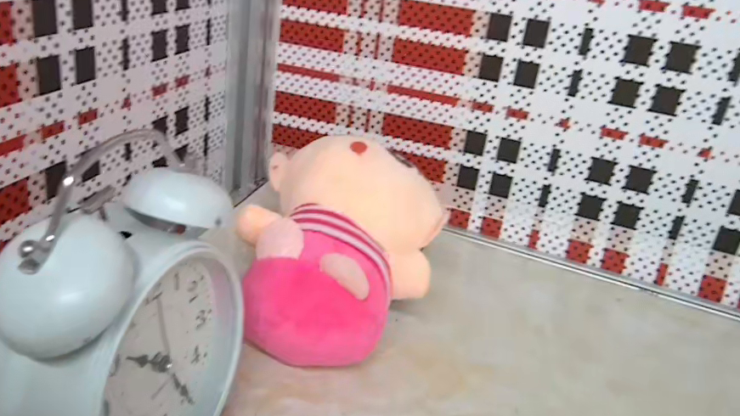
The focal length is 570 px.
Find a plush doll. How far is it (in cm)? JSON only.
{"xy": [337, 254], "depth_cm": 31.9}
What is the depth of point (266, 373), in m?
0.34
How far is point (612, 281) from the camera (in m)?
0.47
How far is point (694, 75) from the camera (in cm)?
45.2
